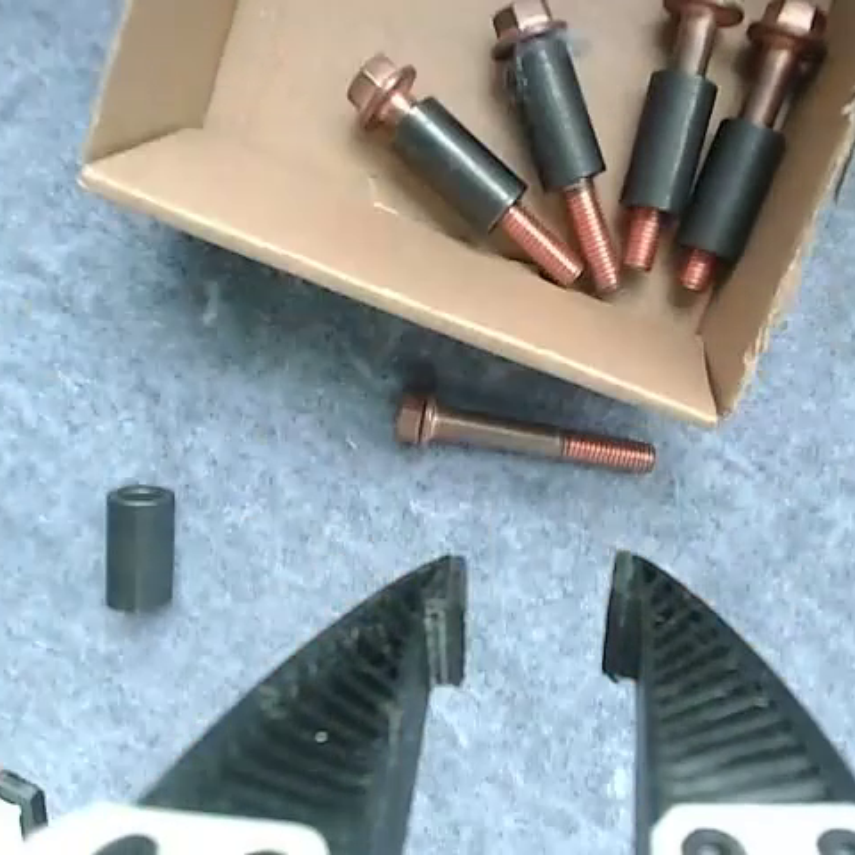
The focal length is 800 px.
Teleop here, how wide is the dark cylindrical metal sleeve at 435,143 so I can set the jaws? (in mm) The dark cylindrical metal sleeve at 435,143: about 16 mm.
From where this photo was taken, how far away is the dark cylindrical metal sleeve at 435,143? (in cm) It's 20.3 cm away.
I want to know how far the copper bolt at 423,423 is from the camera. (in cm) It's about 21.9 cm away.
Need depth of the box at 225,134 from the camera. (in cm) 21.6 cm from the camera.
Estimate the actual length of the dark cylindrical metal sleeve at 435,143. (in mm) About 33 mm.
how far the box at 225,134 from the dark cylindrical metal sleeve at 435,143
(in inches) The distance is about 2.4 in.
